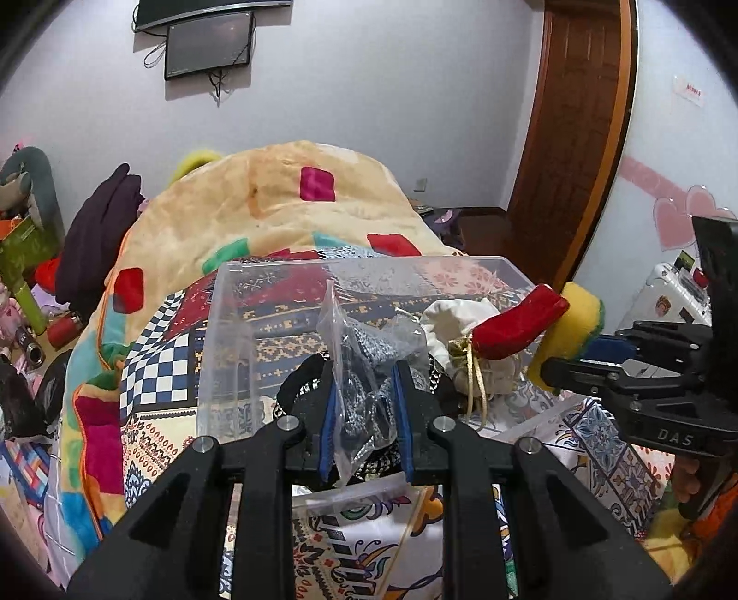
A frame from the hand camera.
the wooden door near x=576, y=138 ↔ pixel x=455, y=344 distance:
80.2 inches
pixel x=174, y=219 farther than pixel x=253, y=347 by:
10.6 inches
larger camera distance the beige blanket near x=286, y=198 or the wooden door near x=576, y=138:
the wooden door
